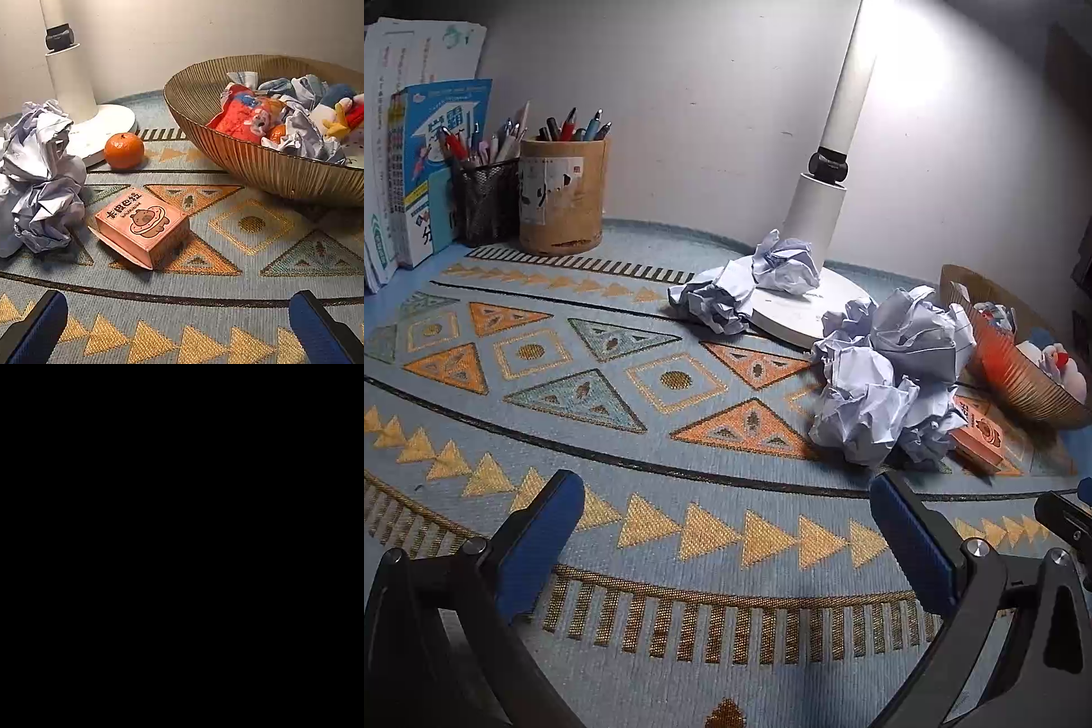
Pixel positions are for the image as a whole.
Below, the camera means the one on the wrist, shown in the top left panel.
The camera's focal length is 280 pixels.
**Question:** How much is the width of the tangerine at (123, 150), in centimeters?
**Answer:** 3.9 centimeters

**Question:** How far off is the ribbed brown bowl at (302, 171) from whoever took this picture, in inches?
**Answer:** 5.2 inches

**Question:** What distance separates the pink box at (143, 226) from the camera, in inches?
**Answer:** 7.0 inches

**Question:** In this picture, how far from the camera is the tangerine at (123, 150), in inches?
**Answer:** 9.6 inches

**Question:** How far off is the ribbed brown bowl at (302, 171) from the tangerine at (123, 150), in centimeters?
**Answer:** 16.4 centimeters

